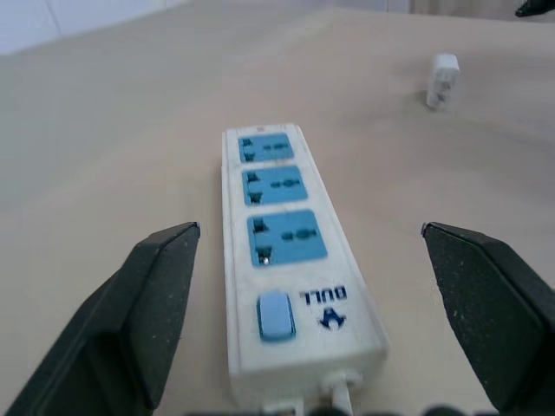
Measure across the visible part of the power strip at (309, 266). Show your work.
Actual size ≈ 5.3 cm
Edge pixels: (225, 270), (356, 265)
Size in pixels = √((356 - 225)² + (270 - 265)²) = 131 px
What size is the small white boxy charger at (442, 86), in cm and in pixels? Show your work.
Actual size ≈ 4.8 cm
Edge pixels: (438, 109), (449, 54)
Size in pixels = √((449 - 438)² + (109 - 54)²) = 56 px
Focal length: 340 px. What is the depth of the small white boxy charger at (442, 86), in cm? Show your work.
Depth = focal length · actual size / size in pixels = 340 · 4.8 / 56 = 29.1 cm
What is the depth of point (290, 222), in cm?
15.9
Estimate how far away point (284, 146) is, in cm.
20.8
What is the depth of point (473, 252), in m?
0.077
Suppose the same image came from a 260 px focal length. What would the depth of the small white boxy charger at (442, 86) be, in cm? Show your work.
Depth = focal length · actual size / size in pixels = 260 · 4.8 / 56 = 22.3 cm
